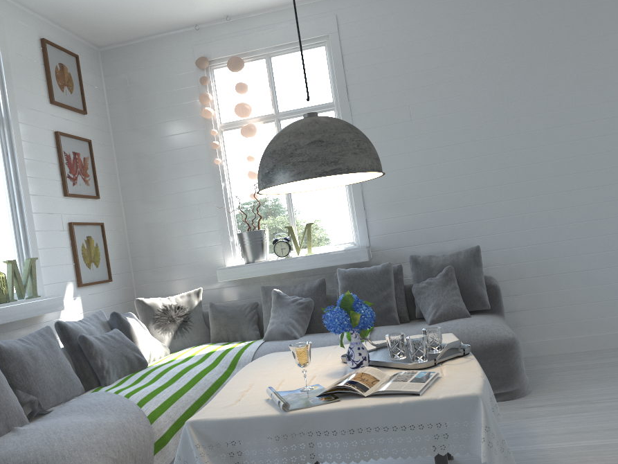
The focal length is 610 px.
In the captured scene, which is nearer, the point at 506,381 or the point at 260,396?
the point at 260,396

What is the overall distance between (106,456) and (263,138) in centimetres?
390

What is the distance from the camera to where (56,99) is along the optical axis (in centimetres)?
552

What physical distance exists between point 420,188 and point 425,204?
0.52 ft

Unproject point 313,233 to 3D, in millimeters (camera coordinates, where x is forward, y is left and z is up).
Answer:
(6148, -48, -12)

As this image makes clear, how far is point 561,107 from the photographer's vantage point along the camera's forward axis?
5.64m

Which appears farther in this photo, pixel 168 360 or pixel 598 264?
pixel 598 264

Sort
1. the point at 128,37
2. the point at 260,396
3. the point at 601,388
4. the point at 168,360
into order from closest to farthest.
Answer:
the point at 260,396
the point at 601,388
the point at 168,360
the point at 128,37

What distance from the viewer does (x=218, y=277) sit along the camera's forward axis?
5.96 m

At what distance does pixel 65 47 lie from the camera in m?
5.85

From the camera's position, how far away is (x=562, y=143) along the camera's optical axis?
564 cm

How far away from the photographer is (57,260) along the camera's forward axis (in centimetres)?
519

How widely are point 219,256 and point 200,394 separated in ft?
7.54

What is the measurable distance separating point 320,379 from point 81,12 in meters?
4.37

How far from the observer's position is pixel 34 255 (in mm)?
4880

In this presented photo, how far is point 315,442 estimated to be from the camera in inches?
86.8

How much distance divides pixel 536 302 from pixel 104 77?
4.89 metres

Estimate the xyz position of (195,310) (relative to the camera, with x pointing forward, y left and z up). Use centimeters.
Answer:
(584, 109, -75)

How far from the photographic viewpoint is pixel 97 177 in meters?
6.05

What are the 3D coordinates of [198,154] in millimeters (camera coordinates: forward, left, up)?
(6292, 1125, 794)

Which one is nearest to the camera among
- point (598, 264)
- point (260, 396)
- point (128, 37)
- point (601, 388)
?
point (260, 396)

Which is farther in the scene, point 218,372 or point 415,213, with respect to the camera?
point 415,213

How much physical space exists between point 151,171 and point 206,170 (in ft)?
1.96
